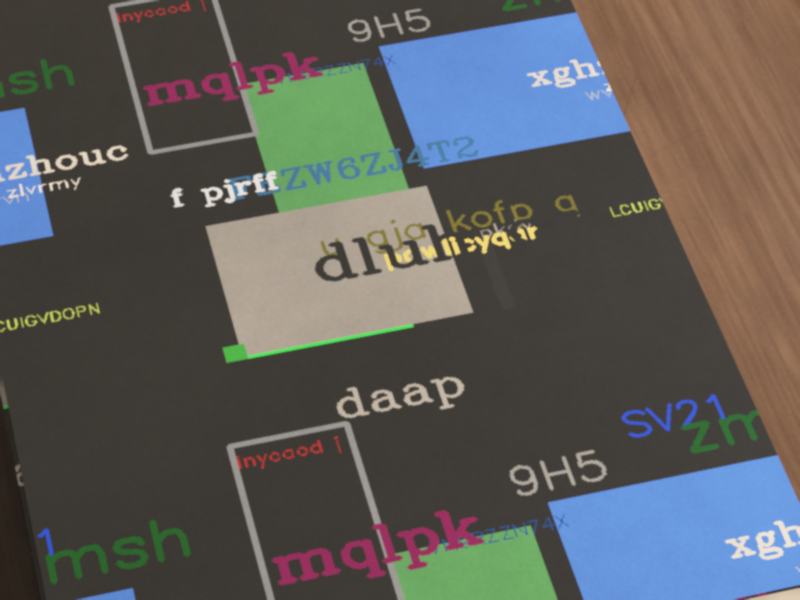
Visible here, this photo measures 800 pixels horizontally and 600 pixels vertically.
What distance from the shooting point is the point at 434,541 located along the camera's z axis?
0.50m

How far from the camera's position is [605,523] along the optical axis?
1.661ft

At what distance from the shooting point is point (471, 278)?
55.1 cm

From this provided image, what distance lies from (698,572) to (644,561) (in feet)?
0.04

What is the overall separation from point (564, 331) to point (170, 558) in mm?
101

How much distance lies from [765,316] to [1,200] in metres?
0.18

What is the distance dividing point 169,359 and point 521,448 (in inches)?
3.06

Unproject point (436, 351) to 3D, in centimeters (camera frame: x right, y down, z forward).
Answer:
(0.8, 1.1, 53.7)

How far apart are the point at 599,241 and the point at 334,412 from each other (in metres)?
0.08

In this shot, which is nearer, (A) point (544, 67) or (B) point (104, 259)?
(B) point (104, 259)

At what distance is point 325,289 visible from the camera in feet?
1.80

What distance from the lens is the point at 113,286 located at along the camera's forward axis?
0.55 m

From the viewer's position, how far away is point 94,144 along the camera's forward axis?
0.58 m

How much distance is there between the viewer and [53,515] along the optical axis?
50.8 centimetres

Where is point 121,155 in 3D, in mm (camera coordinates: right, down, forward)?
(-64, -33, 577)

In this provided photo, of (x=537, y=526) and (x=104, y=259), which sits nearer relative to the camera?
(x=537, y=526)

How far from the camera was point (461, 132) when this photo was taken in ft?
1.91

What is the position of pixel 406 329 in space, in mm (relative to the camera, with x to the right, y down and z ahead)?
(1, 6, 541)

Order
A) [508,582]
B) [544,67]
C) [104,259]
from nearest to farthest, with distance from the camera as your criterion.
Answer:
[508,582], [104,259], [544,67]

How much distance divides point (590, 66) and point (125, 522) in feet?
0.55

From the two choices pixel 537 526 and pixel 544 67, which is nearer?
pixel 537 526

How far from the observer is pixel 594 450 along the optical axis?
51.9 cm

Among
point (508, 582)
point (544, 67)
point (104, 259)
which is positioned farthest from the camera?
point (544, 67)
